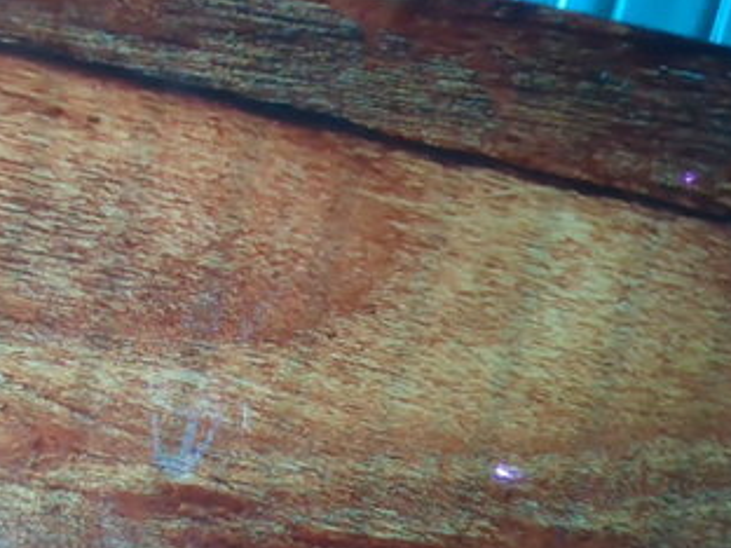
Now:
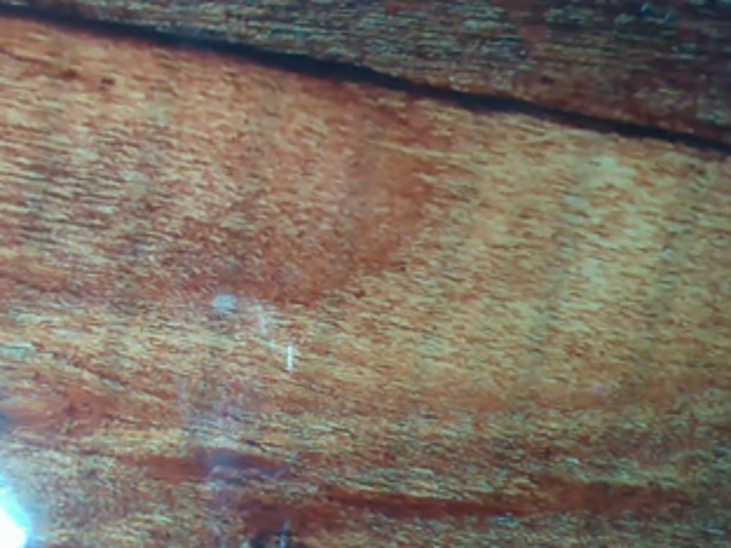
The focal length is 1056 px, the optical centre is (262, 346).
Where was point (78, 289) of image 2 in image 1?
[52, 321]
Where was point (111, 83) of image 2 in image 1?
[96, 121]
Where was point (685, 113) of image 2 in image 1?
[639, 175]
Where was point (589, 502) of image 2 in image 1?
[547, 546]
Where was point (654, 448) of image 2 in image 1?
[609, 493]
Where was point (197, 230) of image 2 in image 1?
[175, 267]
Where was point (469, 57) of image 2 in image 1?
[441, 114]
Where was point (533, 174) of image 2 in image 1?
[498, 226]
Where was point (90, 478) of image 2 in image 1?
[53, 514]
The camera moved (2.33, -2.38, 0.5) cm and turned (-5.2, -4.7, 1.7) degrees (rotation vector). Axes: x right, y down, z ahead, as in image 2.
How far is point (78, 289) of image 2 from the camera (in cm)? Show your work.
In image 1: (52, 321)
Lens distortion: small
Corrected for the turn = (52, 321) rotated by (5.2, 4.7, -1.7) degrees = (138, 230)
Parallax in x = 138 - 78 = 60 px
Pixels from centre = 138 - 262 = -124 px
Depth = (focal length * move right - pixels from centre * move ahead) / parallax = (1056 * 2.33 - (-124) * 0.5) / 60 = (2460.48 - (-62)) / 60 = 2522.48 / 60 = 42.0 cm
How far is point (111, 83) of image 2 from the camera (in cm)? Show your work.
In image 1: (96, 121)
Lens distortion: small
Corrected for the turn = (96, 121) rotated by (5.2, 4.7, -1.7) degrees = (173, 25)
Parallax in x = 173 - 111 = 62 px
Pixels from centre = 173 - 262 = -89 px
Depth = (focal length * move right - pixels from centre * move ahead) / parallax = (1056 * 2.33 - (-89) * 0.5) / 62 = (2460.48 - (-44.5)) / 62 = 2504.98 / 62 = 40.4 cm
